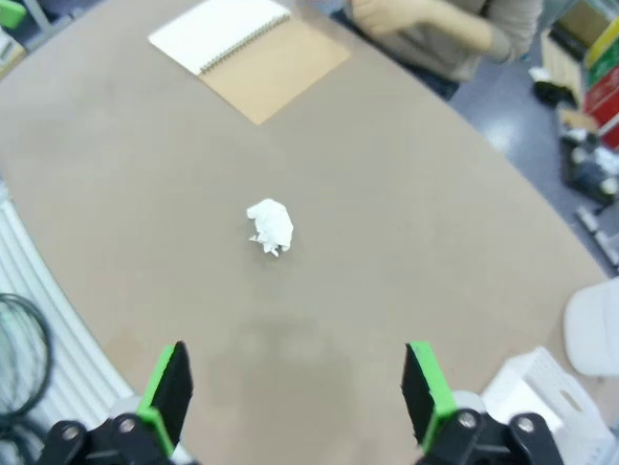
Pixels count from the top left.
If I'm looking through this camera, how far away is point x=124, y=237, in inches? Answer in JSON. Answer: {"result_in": 18}
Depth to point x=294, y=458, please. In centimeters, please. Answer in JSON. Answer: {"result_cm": 39}
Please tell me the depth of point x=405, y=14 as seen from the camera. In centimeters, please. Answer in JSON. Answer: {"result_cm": 52}
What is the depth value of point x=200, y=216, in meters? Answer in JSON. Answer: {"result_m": 0.47}
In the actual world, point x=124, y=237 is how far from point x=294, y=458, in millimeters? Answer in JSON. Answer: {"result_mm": 345}
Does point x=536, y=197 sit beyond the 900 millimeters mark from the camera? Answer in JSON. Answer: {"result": false}
